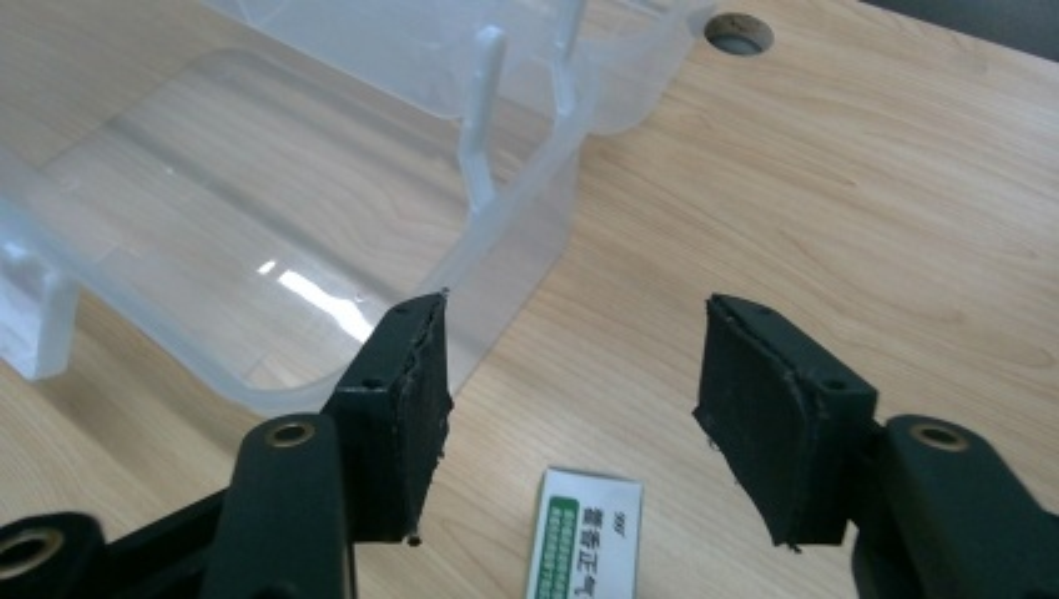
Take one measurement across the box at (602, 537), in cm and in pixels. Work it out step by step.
Actual span ≈ 2.7 cm
Opposite edges: (536, 533), (638, 540)
Apparent span = sqrt((638 - 536)^2 + (540 - 533)^2) = 102 px
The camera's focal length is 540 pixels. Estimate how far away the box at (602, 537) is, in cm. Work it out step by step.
Depth = focal length * actual span / apparent span = 540 * 2.7 / 102 = 14.3 cm
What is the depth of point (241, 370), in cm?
26.8
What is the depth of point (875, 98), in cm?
35.9
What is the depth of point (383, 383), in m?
0.07
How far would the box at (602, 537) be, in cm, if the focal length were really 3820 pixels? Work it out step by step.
Depth = focal length * actual span / apparent span = 3820 * 2.7 / 102 = 101.1 cm
